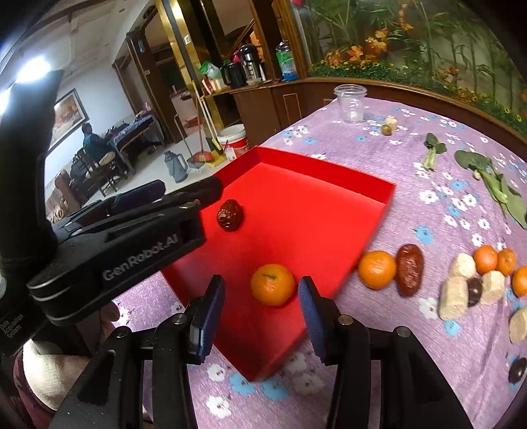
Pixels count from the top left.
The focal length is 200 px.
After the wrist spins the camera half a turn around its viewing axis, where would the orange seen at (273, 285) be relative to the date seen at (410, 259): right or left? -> right
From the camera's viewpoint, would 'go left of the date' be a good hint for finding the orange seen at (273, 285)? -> yes
